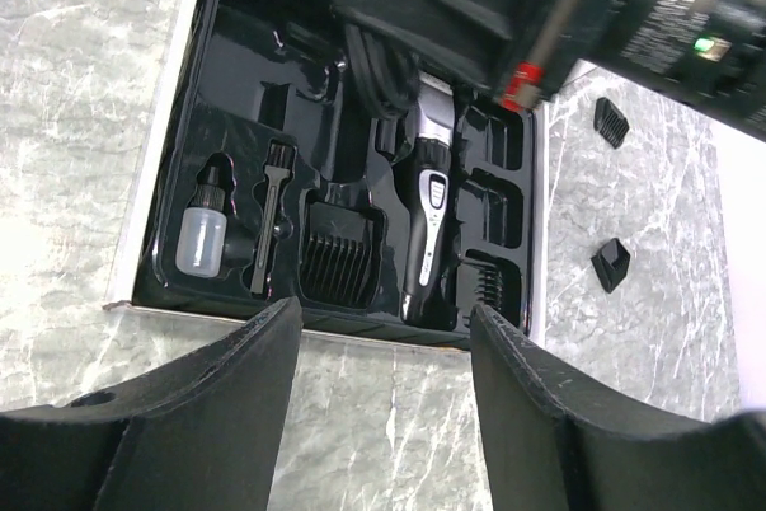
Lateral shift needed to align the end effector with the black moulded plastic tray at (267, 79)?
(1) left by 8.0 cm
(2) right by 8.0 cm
1
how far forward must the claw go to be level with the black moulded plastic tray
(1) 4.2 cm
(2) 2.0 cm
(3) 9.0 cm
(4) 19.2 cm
4
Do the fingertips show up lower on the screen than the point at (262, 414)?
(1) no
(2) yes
1
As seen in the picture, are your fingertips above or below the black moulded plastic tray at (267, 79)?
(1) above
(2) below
2
